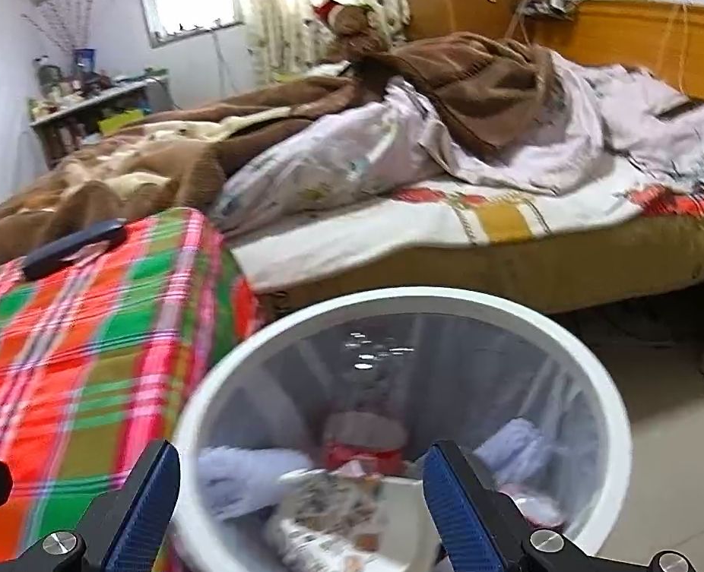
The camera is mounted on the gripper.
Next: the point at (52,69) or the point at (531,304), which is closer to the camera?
point at (531,304)

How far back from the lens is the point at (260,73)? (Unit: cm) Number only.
249.8

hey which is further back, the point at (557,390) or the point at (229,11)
point at (229,11)

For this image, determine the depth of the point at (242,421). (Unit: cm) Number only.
28.2

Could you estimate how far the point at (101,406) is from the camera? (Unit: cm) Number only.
27.1

